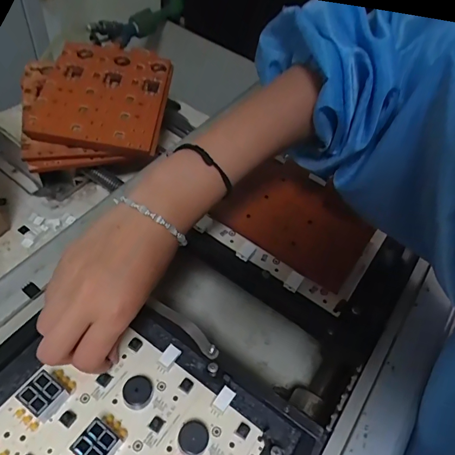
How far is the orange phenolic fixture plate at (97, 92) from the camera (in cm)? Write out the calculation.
Endpoints: (35, 86), (163, 109)
Actual span ≈ 17.7 cm
Span in pixels = sqrt((163 - 35)^2 + (109 - 86)^2) = 130 px
Focal length ≈ 400 px
Depth = focal length * actual span / span in pixels = 400 * 17.7 / 130 = 54.5 cm
